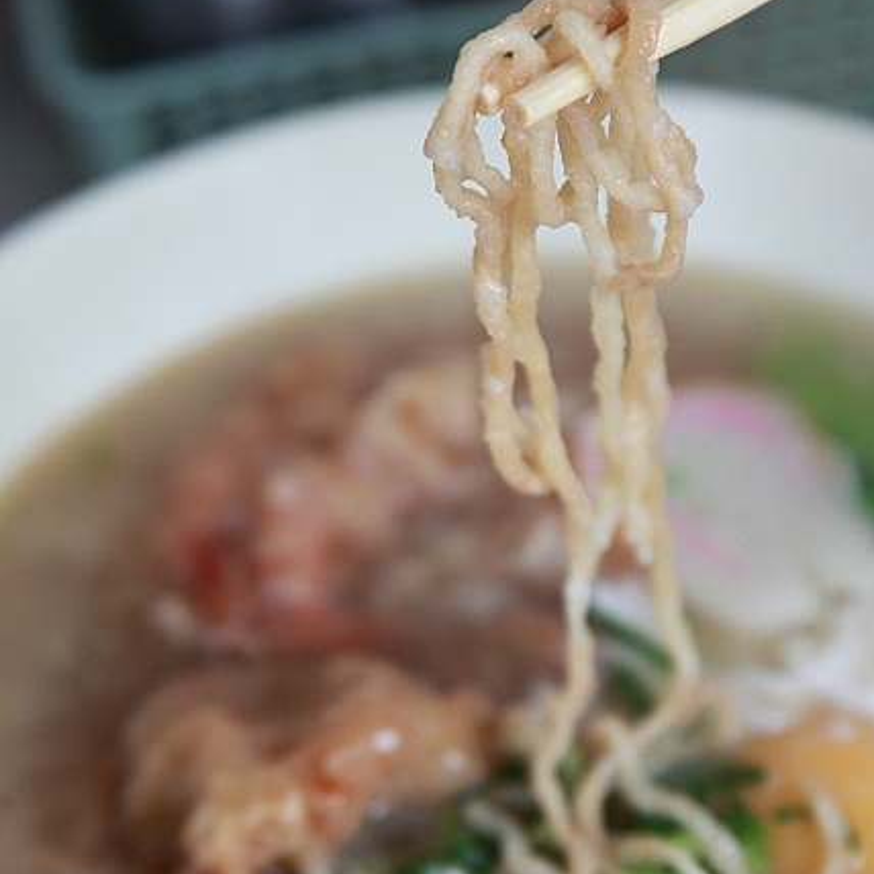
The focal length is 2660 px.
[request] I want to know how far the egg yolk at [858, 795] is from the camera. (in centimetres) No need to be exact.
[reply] 46 centimetres
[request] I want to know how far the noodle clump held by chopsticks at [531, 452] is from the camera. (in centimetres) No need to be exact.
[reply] 42 centimetres
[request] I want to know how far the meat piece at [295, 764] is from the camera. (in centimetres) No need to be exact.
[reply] 46 centimetres
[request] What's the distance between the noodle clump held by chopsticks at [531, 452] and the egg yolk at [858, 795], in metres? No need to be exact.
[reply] 0.09 metres
